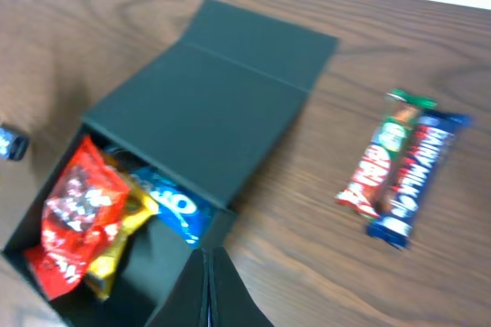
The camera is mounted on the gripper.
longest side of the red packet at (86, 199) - 5.5 inches
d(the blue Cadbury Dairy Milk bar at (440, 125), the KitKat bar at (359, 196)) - 4.1 inches
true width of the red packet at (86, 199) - 3.3 inches
